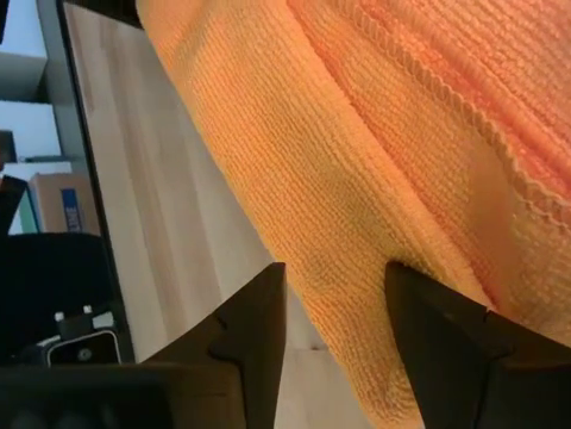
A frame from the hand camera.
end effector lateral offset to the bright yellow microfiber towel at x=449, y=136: right by 0.025 m
